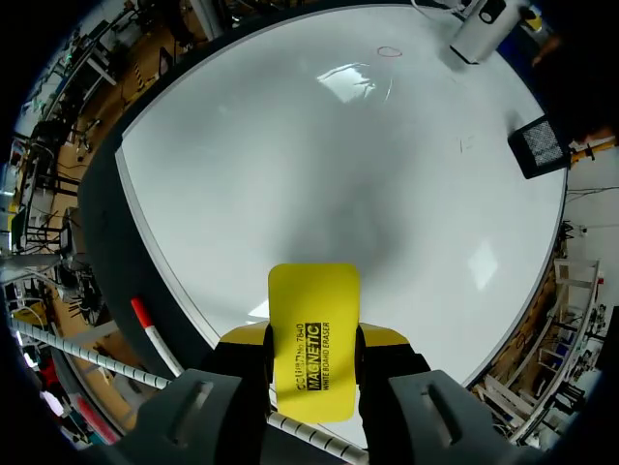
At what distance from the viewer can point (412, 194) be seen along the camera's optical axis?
0.173 metres

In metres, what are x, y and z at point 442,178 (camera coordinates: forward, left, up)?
(0.174, -0.132, 0.060)

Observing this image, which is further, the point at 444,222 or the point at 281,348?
the point at 444,222

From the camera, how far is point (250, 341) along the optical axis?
0.078 metres

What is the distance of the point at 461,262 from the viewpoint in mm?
172

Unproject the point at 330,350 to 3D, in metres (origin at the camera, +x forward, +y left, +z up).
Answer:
(0.091, -0.008, -0.056)

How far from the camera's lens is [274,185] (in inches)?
6.70

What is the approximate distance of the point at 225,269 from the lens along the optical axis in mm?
167

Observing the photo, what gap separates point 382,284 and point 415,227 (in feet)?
0.199

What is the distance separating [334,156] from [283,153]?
0.148ft

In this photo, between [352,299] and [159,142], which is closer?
[352,299]

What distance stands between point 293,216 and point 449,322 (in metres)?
0.195

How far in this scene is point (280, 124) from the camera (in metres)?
0.172

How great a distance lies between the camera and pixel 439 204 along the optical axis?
0.173m

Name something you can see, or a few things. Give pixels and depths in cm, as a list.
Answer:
- flat yellow rectangular whiteboard eraser (313,310): 9.5 cm

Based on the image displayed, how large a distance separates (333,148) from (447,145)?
0.436 ft

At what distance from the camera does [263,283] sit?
167 millimetres
